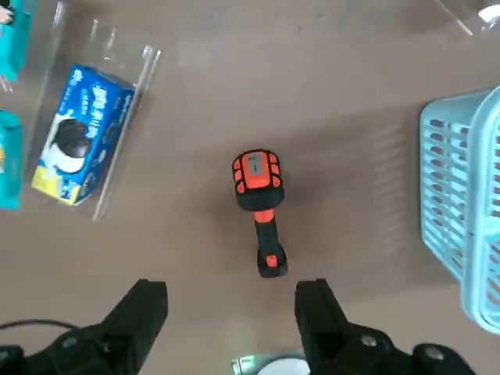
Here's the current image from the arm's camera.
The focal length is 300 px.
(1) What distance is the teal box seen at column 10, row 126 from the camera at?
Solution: 34.9cm.
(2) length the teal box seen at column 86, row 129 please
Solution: 18.1cm.
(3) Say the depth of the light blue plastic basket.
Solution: 35.4cm.
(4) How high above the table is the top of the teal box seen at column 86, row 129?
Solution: 8.8cm.
